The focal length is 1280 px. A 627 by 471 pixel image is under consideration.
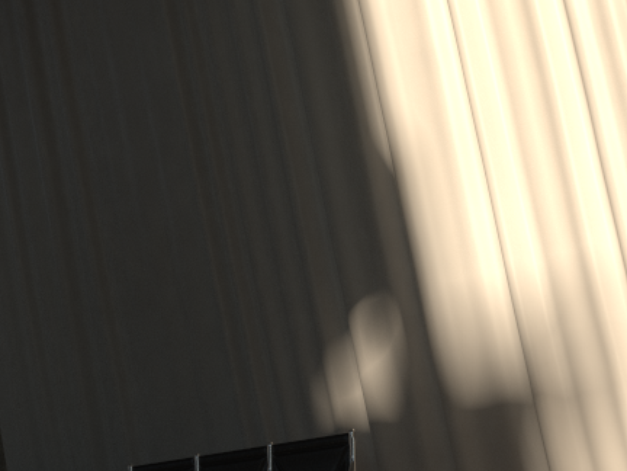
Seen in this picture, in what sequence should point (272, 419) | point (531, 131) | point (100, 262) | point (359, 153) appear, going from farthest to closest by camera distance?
point (100, 262) > point (272, 419) > point (359, 153) > point (531, 131)

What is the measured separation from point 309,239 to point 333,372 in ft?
2.79

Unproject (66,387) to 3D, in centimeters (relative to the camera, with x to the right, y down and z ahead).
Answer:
(-188, 115, 954)

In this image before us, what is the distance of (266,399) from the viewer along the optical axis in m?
8.36

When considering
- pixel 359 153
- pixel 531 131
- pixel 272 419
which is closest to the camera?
pixel 531 131

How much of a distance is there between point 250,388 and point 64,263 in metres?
1.93

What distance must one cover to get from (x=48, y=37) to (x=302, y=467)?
418 cm

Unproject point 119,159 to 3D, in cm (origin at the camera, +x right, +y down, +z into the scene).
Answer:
(-140, -55, 914)

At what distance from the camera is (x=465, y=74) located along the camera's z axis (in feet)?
24.1

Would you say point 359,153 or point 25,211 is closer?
point 359,153

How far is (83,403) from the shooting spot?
368 inches

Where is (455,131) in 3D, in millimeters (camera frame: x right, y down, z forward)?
(796, -588, 7466)

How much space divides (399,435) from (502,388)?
783mm

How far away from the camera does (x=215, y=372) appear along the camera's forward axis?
340 inches

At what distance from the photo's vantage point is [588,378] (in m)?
7.01

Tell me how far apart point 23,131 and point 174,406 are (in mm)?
2547

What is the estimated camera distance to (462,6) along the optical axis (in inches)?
290

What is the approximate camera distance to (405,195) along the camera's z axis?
7611 millimetres

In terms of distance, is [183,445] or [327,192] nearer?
[327,192]

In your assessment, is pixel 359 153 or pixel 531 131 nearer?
pixel 531 131

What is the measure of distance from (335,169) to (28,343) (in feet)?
11.0

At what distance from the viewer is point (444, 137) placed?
295 inches

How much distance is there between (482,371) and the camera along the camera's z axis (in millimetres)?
7391
